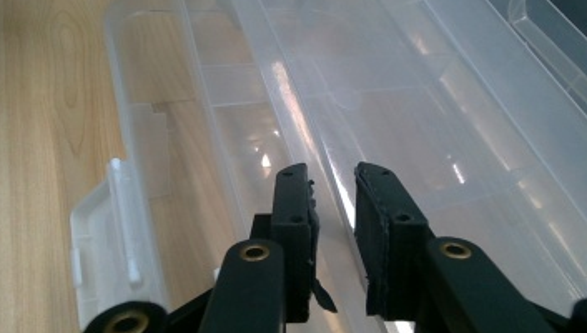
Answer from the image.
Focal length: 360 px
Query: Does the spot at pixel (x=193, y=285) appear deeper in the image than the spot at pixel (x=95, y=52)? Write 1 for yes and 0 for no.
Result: 0
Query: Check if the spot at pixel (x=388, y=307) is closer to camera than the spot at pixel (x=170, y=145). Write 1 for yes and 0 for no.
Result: 1
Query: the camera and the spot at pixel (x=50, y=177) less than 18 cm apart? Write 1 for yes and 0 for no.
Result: 0
